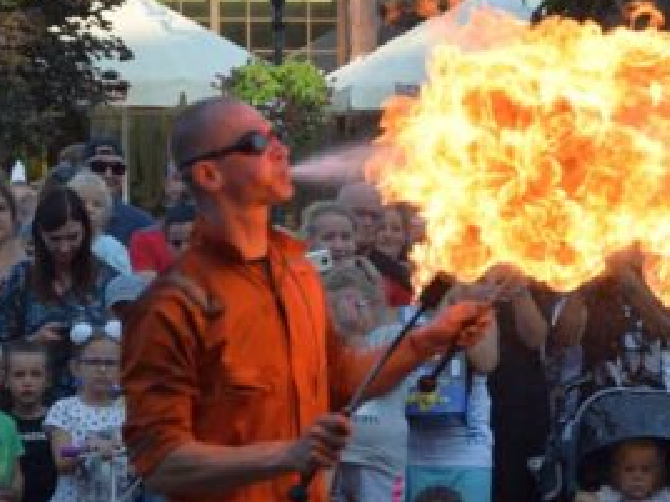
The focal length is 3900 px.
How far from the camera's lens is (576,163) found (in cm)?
937

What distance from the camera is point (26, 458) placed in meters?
14.1

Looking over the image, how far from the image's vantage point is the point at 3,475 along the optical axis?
13827 millimetres

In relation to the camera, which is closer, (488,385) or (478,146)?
(478,146)

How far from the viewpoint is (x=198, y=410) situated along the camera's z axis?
8.57m

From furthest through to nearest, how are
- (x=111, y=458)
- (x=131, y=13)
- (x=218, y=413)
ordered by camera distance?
(x=131, y=13)
(x=111, y=458)
(x=218, y=413)

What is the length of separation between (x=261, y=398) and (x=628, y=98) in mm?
1499

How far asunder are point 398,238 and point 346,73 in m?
12.3

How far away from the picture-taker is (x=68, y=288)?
47.4 ft

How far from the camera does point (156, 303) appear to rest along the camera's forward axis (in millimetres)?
8467

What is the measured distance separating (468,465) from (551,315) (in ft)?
4.02

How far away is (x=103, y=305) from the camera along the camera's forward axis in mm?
14422

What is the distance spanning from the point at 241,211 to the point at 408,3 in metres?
31.6

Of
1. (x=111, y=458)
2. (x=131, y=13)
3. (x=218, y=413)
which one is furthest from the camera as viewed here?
(x=131, y=13)

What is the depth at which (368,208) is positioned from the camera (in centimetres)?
1523

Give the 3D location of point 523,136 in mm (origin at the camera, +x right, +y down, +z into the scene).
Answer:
(450, -274, 9284)

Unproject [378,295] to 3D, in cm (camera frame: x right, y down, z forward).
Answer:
(16, 16, 1383)

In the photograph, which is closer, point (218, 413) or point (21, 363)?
point (218, 413)

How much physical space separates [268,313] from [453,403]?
5.57 metres

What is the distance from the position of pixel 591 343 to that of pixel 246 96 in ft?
38.8

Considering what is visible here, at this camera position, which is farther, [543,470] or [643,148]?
[543,470]

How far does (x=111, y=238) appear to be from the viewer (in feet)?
51.9

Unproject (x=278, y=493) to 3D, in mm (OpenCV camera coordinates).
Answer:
(-123, 533, 8599)
